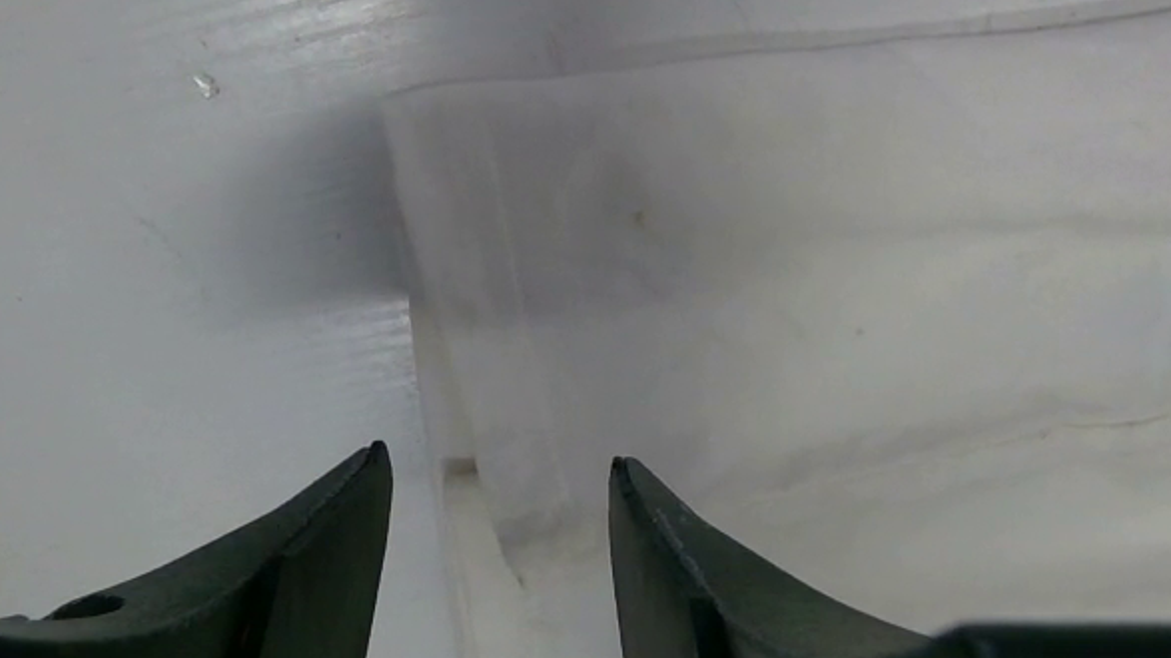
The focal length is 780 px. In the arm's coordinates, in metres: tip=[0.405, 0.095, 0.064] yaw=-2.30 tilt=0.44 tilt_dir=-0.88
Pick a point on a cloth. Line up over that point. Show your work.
Cloth: at (844, 284)
Spot straight below the gripper: (493, 359)
Error right in the picture ≈ 0.087 m
Error up in the picture ≈ 0.020 m
Picture right, in the arm's axes = (cos(yaw), sin(yaw)) = (cos(-2.30), sin(-2.30)) = (-0.666, -0.746)
Picture up, in the arm's axes = (-sin(yaw), cos(yaw)) = (0.746, -0.666)
Move = error right × picture right + error up × picture up = 0.087 × (-0.666, -0.746) + 0.020 × (0.746, -0.666) = (-0.043, -0.078) m
New position = tip + move = (0.405, 0.095) + (-0.043, -0.078) = (0.362, 0.017) m
Distance to move = √((-0.043)² + (-0.078)²) = 0.089 m
Lined up to begin with (within 0.02 m)? 0.089 ≥ 0.02, so no
